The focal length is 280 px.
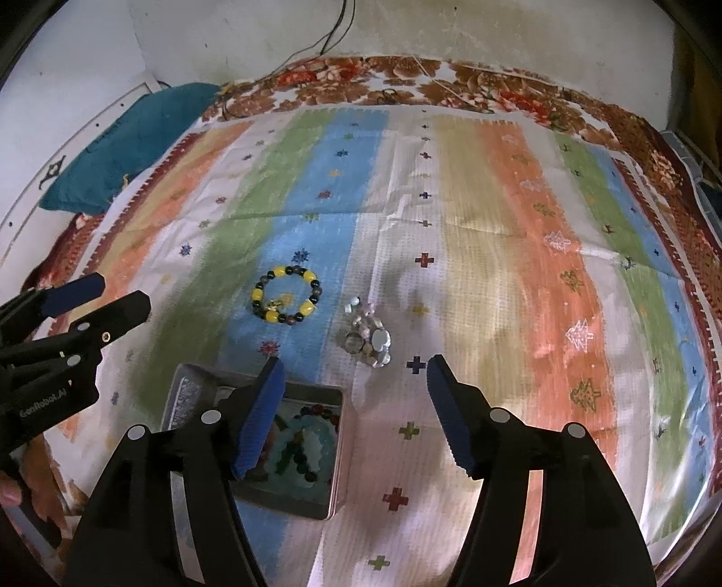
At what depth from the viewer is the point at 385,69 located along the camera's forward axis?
2.065 feet

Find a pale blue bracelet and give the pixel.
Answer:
(311, 440)

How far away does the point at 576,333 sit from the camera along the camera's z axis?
0.234 meters

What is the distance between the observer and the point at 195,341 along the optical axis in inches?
10.49

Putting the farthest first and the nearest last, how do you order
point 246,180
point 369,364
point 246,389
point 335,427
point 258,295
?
point 246,180, point 258,295, point 369,364, point 335,427, point 246,389

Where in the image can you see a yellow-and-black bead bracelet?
[286, 295]

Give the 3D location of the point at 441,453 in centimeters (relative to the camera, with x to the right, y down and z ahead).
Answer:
(6.4, 12.4, 18.7)

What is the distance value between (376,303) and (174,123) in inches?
33.88

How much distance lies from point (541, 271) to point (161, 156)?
0.921 metres

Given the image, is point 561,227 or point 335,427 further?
point 561,227

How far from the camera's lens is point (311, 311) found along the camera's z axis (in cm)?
28.0

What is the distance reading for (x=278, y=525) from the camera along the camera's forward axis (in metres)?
0.163

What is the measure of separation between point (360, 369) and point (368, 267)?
0.112 m

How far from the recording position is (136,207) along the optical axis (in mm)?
459

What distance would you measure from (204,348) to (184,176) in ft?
1.447

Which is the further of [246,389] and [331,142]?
[331,142]

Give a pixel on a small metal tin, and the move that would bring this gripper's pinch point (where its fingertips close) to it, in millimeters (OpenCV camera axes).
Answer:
(341, 447), offset (-13, 59, 25)

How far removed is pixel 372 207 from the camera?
1.143 ft

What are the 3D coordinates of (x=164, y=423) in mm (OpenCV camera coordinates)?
(-152, 100, 158)

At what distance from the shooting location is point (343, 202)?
0.363 m
